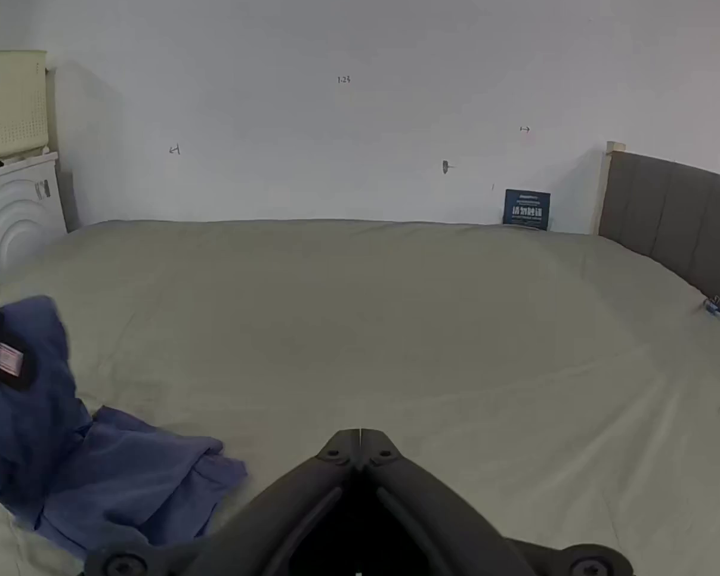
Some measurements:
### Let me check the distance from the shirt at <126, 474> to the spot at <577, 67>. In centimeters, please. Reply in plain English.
As the crow flies, the shirt at <126, 474> to the spot at <577, 67> is 145.8 centimeters.

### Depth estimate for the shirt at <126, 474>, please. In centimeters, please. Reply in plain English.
The z-distance from the camera to the shirt at <126, 474> is 20.4 centimeters.

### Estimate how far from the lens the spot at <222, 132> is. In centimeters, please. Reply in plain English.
Along the camera's viewing axis, the spot at <222, 132> is 104.8 centimeters out.

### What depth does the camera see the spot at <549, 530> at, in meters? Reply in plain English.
The spot at <549, 530> has a depth from the camera of 0.210 meters.

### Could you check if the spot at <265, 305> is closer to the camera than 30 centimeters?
No.

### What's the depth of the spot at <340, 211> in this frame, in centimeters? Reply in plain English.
In this image, the depth of the spot at <340, 211> is roughly 114.8 centimeters.

